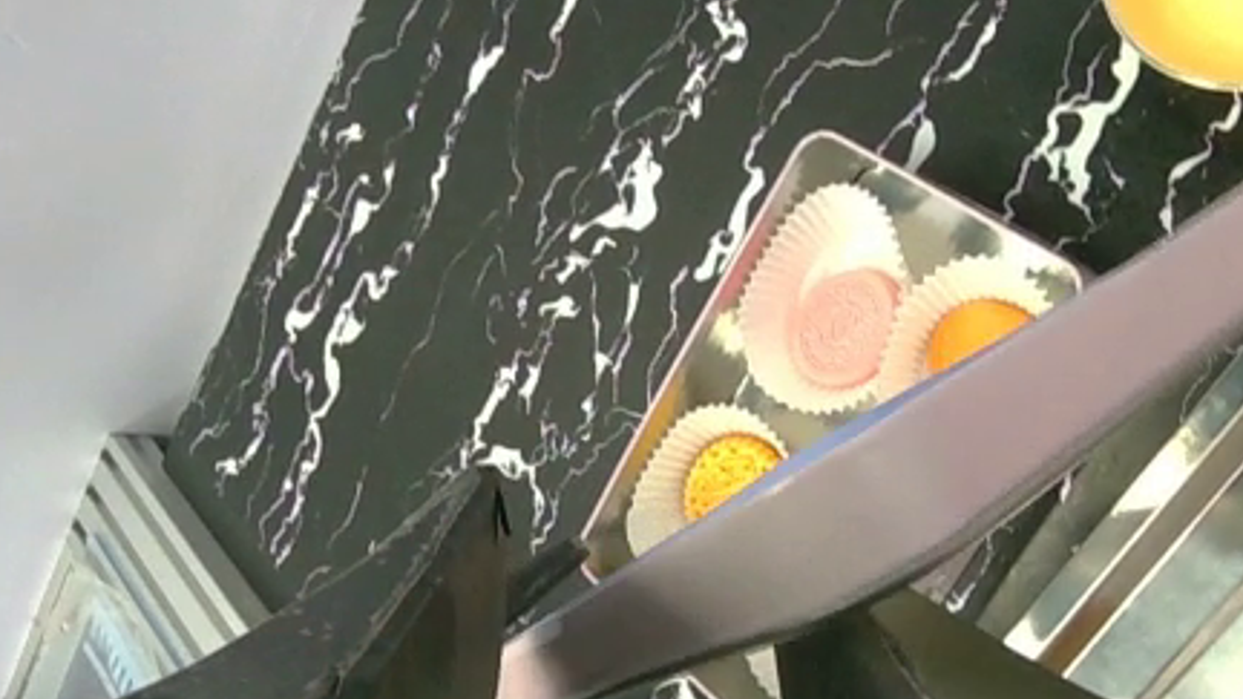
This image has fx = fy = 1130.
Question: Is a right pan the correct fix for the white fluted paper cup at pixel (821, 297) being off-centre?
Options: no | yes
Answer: yes

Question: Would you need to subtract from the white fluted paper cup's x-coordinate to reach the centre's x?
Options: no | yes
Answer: yes

